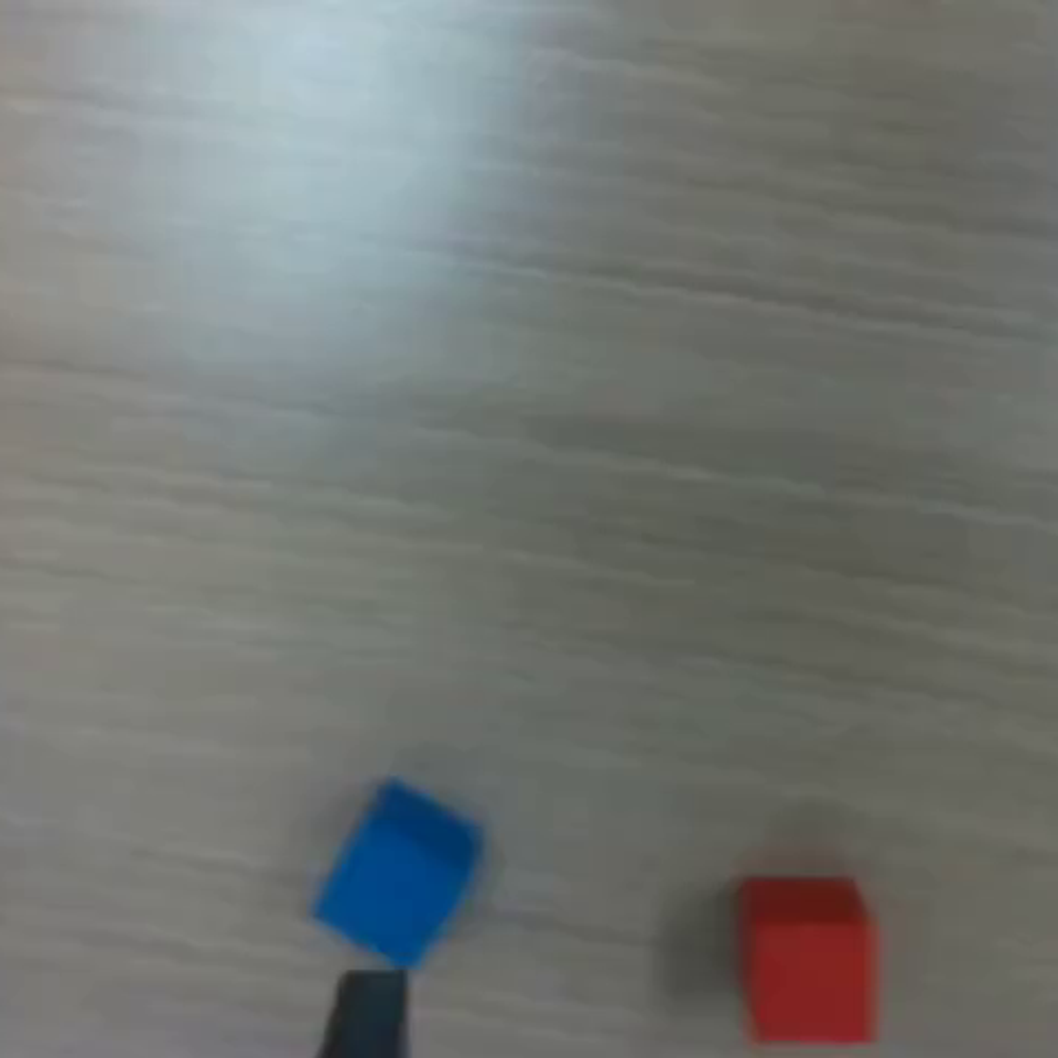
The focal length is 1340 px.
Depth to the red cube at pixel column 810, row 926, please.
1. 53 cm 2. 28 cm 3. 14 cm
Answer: 2
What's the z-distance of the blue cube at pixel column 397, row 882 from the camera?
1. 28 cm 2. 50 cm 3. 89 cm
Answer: 1
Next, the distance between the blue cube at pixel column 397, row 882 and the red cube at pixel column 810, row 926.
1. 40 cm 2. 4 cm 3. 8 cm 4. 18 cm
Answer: 3
